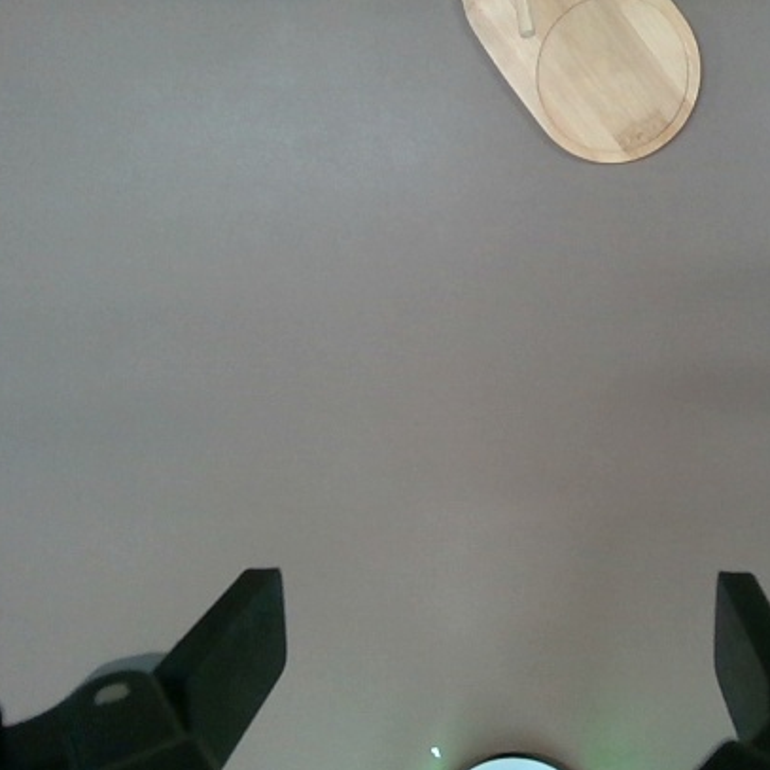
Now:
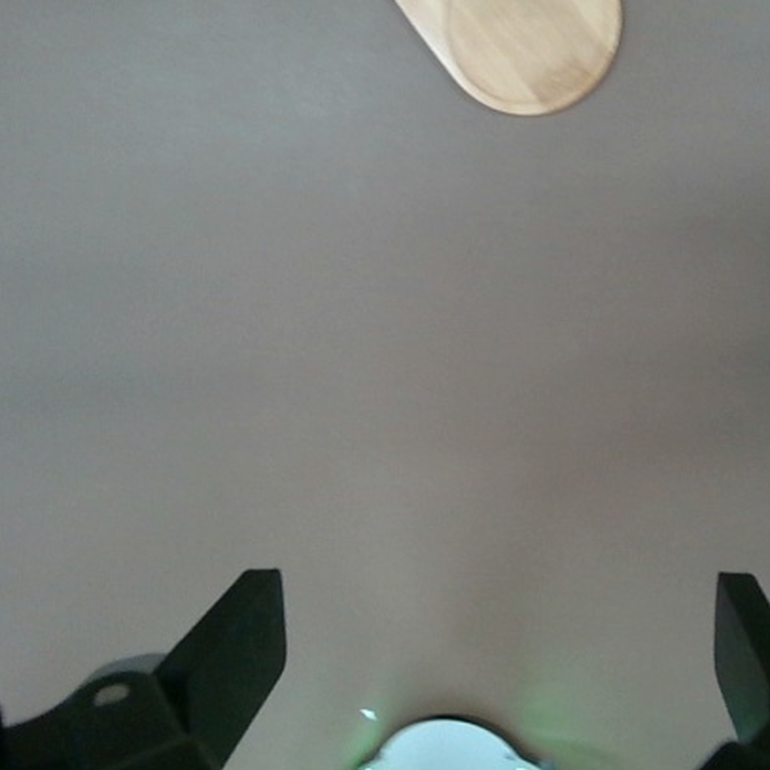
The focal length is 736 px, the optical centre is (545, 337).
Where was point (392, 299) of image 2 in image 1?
[475, 337]
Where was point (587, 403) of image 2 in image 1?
[661, 438]
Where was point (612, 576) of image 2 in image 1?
[681, 610]
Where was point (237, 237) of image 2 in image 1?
[328, 277]
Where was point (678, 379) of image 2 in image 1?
[749, 414]
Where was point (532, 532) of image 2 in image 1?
[604, 566]
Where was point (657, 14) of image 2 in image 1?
[734, 70]
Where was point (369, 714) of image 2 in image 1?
[434, 752]
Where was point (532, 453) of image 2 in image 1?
[606, 487]
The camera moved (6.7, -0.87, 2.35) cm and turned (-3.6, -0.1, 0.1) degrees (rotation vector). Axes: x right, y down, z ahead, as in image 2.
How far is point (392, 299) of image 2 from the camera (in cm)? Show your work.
Same point in image 1: (475, 337)
Lens distortion: small
With the camera's turn undone = (475, 337) rotated by (3.6, 0.1, -0.1) degrees = (476, 291)
Disparity in x = 476 - 392 = 84 px
Pixels from centre = 476 - 545 = -69 px
Depth = (focal length × move right - pixels from centre × move ahead) / disparity = (736 × 6.7 - (-69) × 2.35) / 84 = (4931.2 - (-162.15)) / 84 = 5093.35 / 84 = 60.6 cm
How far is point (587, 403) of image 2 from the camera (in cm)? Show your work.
Same point in image 1: (661, 438)
Lens distortion: small
With the camera's turn undone = (661, 438) rotated by (3.6, 0.1, -0.1) degrees = (662, 391)
Disparity in x = 662 - 587 = 75 px
Pixels from centre = 662 - 545 = 117 px
Depth = (focal length × move right - pixels from centre × move ahead) / disparity = (736 × 6.7 - 117 × 2.35) / 75 = (4931.2 - 274.95) / 75 = 4656.25 / 75 = 62.1 cm
